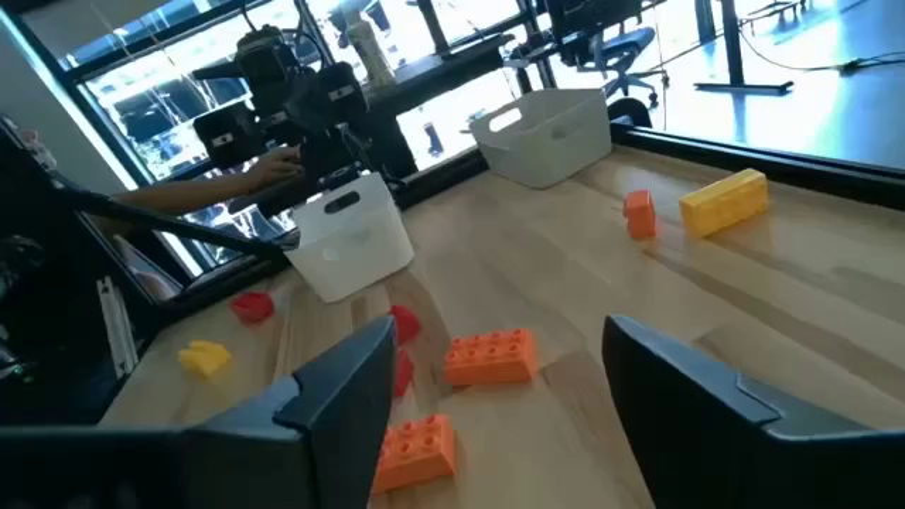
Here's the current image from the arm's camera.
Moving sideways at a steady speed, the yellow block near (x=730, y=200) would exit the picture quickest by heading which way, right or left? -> right
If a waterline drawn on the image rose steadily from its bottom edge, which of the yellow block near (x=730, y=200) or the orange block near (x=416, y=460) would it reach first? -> the orange block
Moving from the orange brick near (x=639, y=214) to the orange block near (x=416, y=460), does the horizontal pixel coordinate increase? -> no
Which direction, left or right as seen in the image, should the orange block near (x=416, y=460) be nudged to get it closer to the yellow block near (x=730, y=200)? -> right
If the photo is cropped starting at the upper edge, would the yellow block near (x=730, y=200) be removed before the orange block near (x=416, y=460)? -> yes
